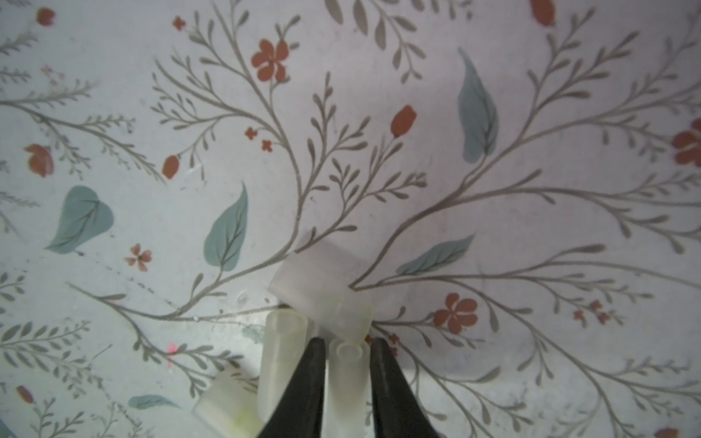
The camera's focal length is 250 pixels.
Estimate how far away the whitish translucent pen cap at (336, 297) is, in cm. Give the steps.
True size: about 3.9 cm
Opposite edges: (283, 262), (371, 320)
Size in pixels = sqrt((371 - 283)^2 + (320 - 262)^2) = 105 px
Distance = focal length * true size / size in pixels = 250 * 3.9 / 105 = 9.3 cm
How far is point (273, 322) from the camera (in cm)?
9.4
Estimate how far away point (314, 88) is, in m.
0.083
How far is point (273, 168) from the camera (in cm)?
8.9
